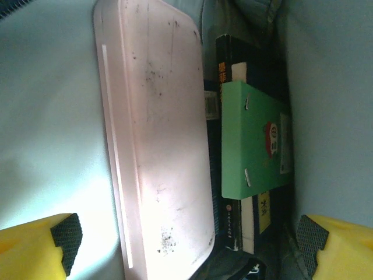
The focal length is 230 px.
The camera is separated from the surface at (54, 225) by 7.8cm.
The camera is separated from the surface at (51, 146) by 16.6cm.
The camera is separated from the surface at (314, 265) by 8.3cm.
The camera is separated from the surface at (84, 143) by 18.3cm.
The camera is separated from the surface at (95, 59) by 19.0cm.
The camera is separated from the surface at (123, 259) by 19.1cm.
